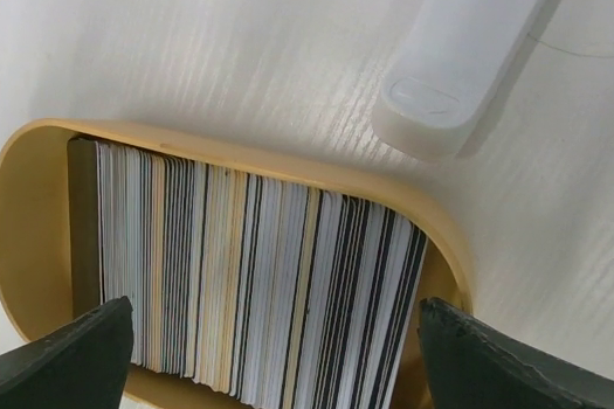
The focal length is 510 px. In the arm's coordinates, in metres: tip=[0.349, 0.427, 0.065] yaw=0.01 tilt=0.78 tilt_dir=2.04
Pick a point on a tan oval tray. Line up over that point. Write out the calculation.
Tan oval tray: at (32, 248)
Where the gripper would land: (296, 291)
Gap right in the picture: about -0.128 m
Gap up in the picture: about 0.003 m
Picture right, in the arm's axes = (cos(yaw), sin(yaw)) = (cos(0.01), sin(0.01)) = (1.000, 0.010)
Picture up, in the arm's axes = (-sin(yaw), cos(yaw)) = (-0.010, 1.000)
Move = gap right * picture right + gap up * picture up = -0.128 * (1.000, 0.010) + 0.003 * (-0.010, 1.000) = (-0.128, 0.002) m
New position = tip + move = (0.349, 0.427) + (-0.128, 0.002) = (0.221, 0.429) m
Length of the move = sqrt((-0.128)^2 + 0.002^2) = 0.128 m
Already lined up (within 0.02 m)? 0.128 >= 0.02, so no
